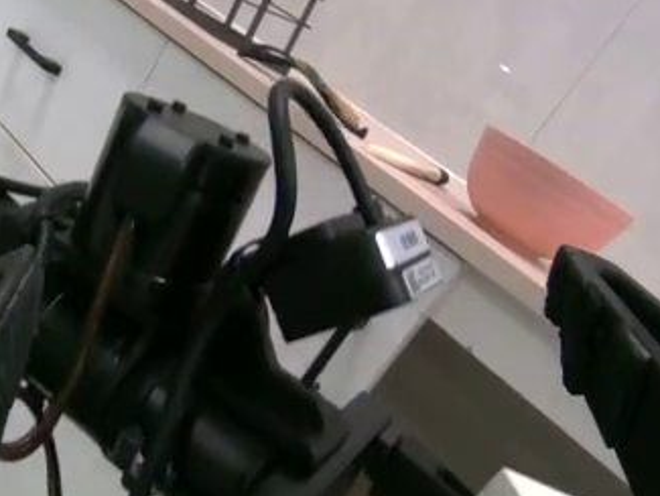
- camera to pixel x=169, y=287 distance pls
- 223 millimeters
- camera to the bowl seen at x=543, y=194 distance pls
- 554 millimeters
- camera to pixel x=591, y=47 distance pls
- 1072 millimeters
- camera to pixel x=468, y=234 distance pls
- 506 millimeters
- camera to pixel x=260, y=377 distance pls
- 223 millimeters
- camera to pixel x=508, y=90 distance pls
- 1127 millimeters
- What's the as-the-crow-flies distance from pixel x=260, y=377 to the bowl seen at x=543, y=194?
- 391 millimeters
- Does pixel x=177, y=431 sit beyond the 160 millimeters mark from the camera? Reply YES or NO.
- YES
